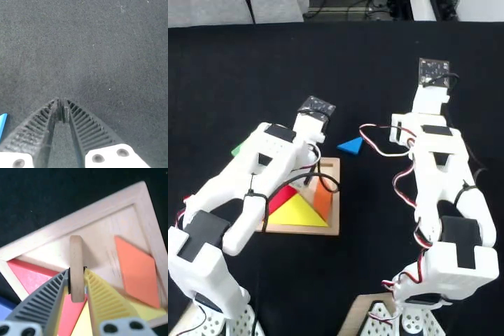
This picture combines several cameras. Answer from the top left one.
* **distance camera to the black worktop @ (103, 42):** 16 cm
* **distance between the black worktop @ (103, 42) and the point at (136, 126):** 9 cm
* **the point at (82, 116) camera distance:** 11 cm
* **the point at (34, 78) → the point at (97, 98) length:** 7 cm
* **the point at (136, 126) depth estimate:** 15 cm
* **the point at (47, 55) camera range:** 16 cm
